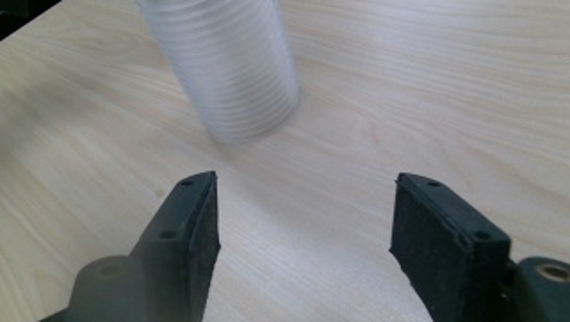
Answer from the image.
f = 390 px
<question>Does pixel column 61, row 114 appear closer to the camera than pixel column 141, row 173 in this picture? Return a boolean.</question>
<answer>false</answer>
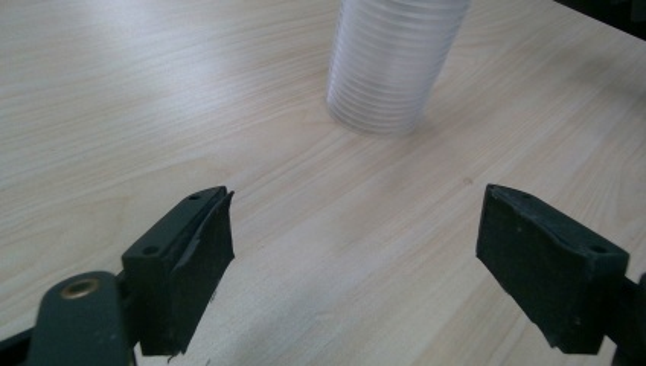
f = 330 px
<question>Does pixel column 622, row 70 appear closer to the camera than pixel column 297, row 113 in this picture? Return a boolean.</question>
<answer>false</answer>
